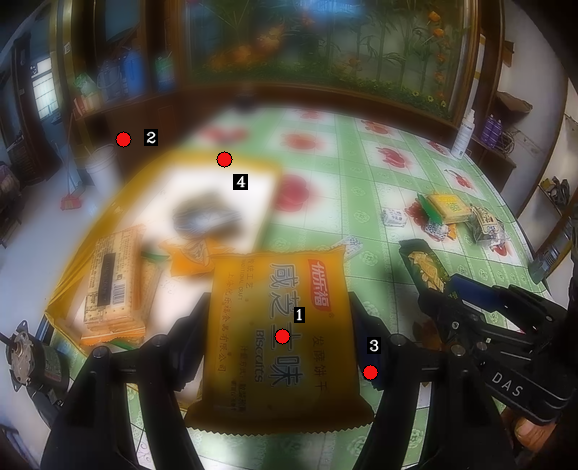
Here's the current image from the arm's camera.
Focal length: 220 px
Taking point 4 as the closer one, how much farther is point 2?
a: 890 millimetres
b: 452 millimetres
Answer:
a
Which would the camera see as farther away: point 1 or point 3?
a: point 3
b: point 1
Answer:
b
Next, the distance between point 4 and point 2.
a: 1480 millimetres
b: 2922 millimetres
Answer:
a
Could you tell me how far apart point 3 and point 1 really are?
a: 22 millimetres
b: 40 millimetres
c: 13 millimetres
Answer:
b
